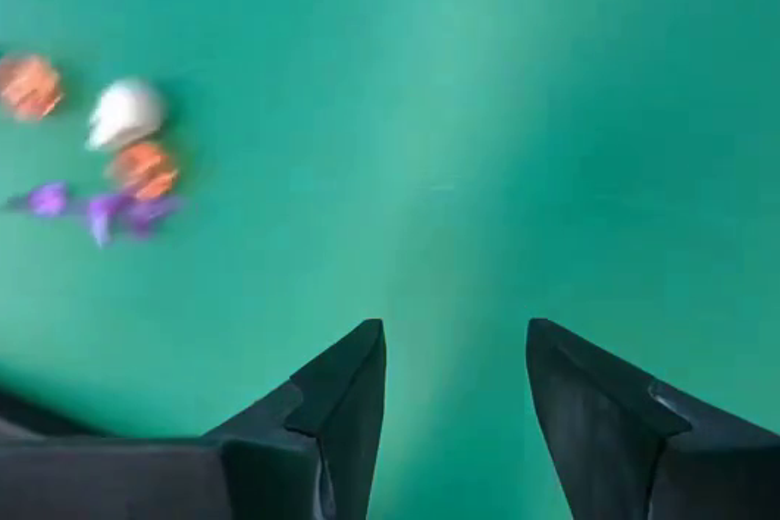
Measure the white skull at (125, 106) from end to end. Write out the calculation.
Real span ≈ 2.3 cm
Edge pixels: (125, 80), (125, 144)
Span in the image = 144 - 80 = 64 px
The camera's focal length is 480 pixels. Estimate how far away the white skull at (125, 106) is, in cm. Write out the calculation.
Distance from the camera = focal length · real span / span in the image = 480 · 2.3 / 64 = 17.2 cm
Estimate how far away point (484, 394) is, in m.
0.178
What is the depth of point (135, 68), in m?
0.173
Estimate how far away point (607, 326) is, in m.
0.165
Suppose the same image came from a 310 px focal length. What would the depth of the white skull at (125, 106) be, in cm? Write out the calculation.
Distance from the camera = focal length · real span / span in the image = 310 · 2.3 / 64 = 11.1 cm
